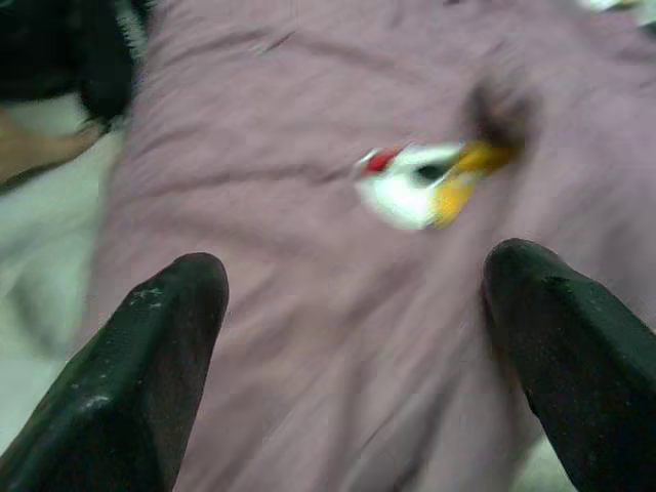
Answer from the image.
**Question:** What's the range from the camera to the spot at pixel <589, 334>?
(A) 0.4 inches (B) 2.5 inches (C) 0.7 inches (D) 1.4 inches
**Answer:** B

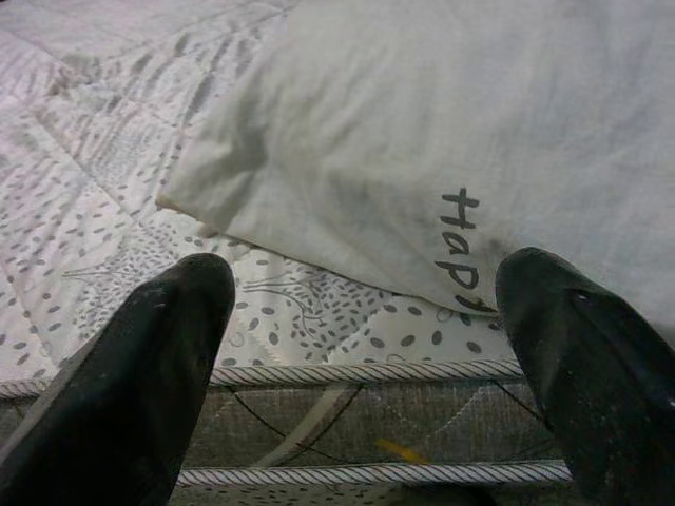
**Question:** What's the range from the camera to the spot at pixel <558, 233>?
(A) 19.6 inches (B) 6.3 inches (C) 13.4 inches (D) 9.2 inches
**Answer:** B

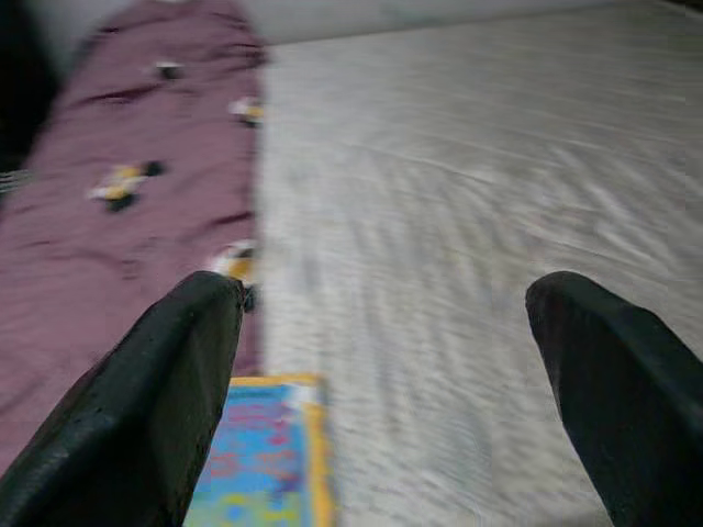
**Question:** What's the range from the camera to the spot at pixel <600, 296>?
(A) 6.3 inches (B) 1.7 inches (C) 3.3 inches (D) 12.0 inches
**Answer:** C

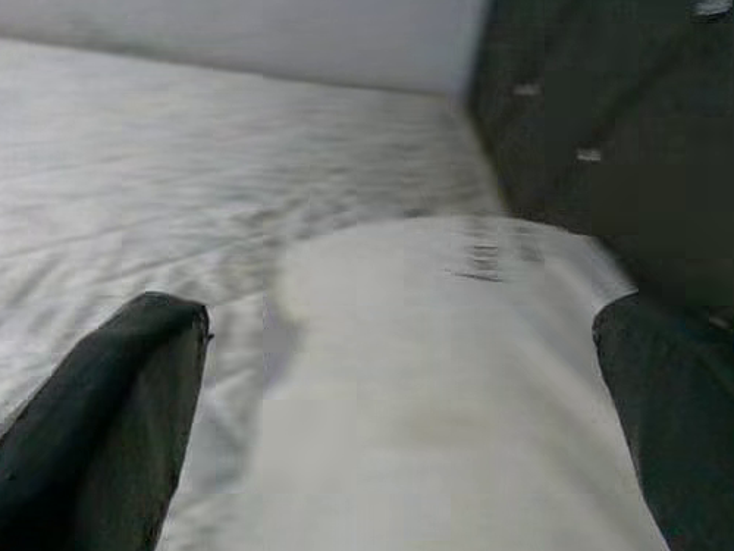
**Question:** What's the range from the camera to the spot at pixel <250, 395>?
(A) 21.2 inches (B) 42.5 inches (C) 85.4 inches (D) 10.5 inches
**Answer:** A

